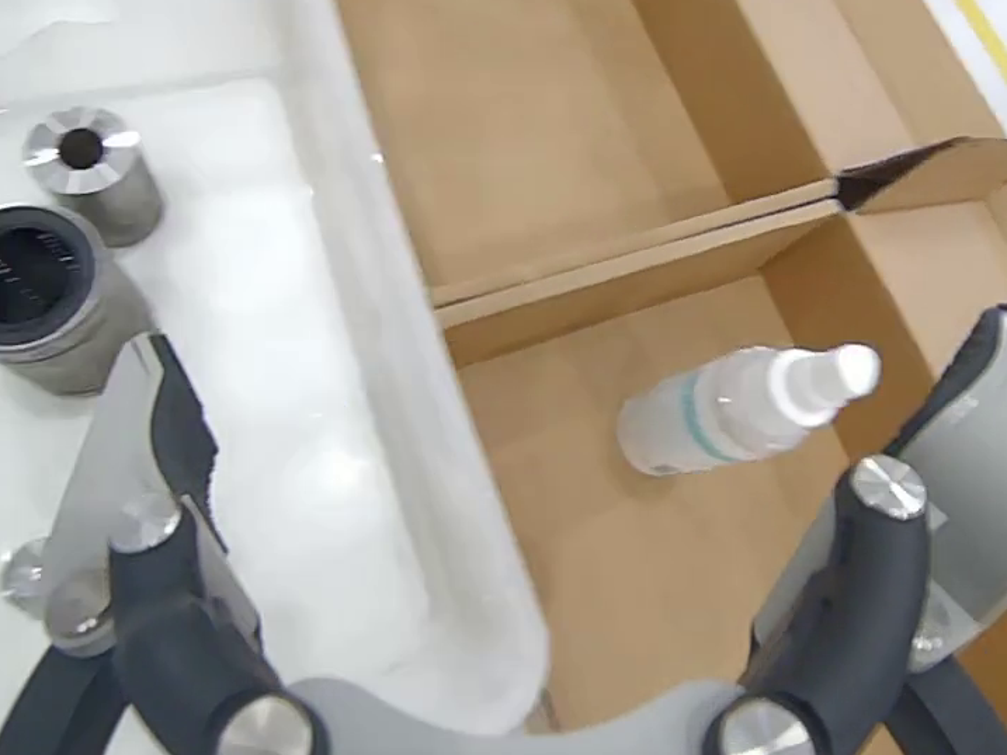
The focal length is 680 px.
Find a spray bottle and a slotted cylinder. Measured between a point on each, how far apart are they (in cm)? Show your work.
Spray bottle: at (724, 420), depth ≈ 23.6 cm
Slotted cylinder: at (94, 174), depth ≈ 24.4 cm
Difference in the image plane ≈ 24.5 cm
Depth difference = 24.4 − 23.6 = 0.8 cm
Total distance = √(difference in the image plane² + depth difference²) = √(24.5² + 0.8²) = 24.5 cm
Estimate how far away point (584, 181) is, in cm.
35.8
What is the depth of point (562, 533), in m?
0.295
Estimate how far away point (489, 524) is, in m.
0.197
